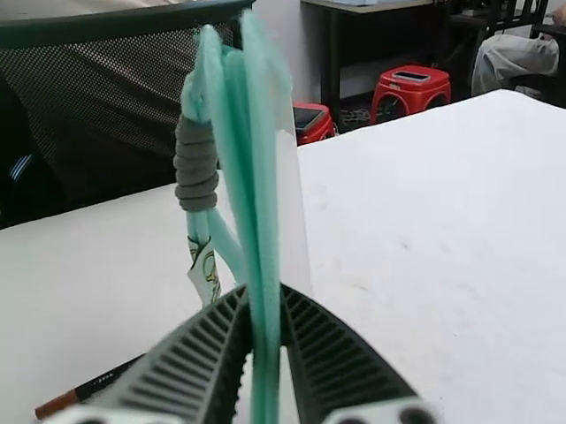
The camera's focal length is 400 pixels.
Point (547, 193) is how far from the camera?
43.2 cm

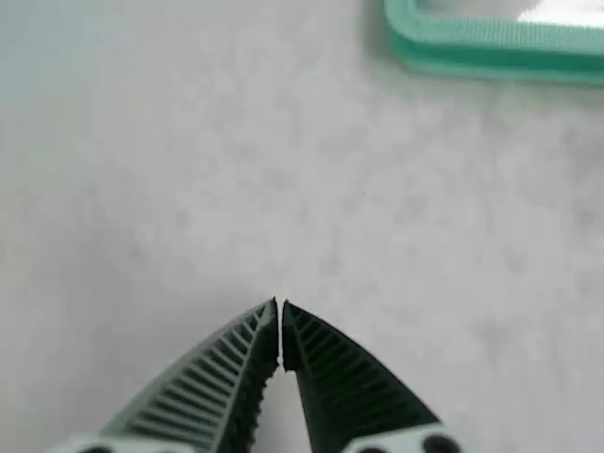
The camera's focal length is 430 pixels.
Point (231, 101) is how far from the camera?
20.7 cm

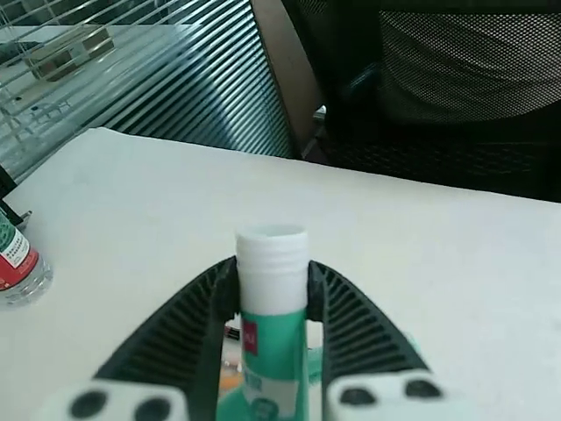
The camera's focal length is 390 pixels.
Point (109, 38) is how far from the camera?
76.8 cm

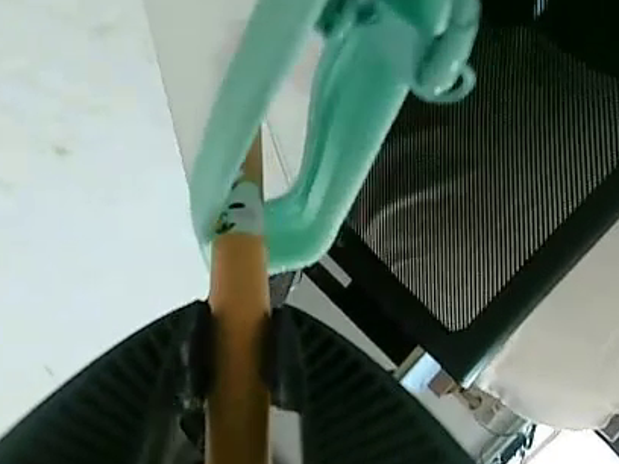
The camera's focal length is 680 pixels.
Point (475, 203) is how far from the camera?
67.0 cm

